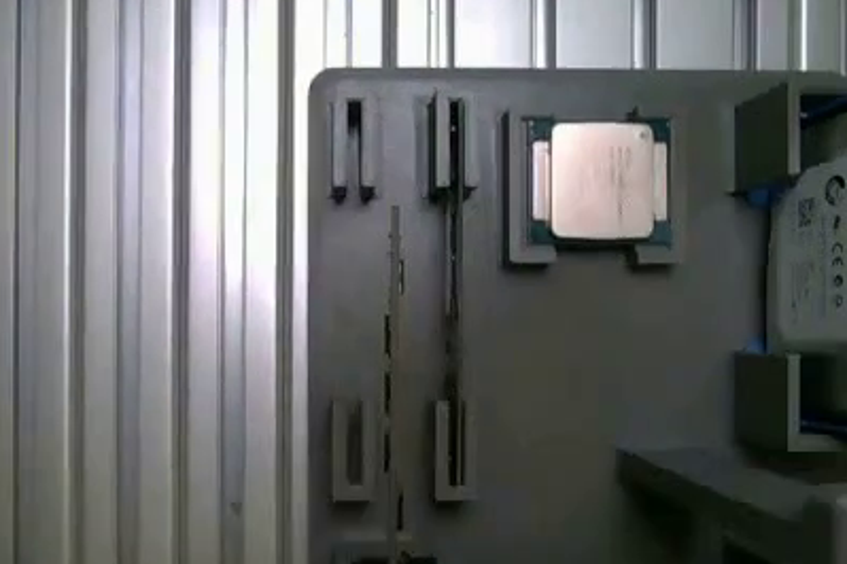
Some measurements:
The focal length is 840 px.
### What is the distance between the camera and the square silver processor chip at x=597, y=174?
That's 30.2 centimeters.

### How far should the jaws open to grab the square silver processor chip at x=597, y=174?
I'd put it at 4.6 centimeters.

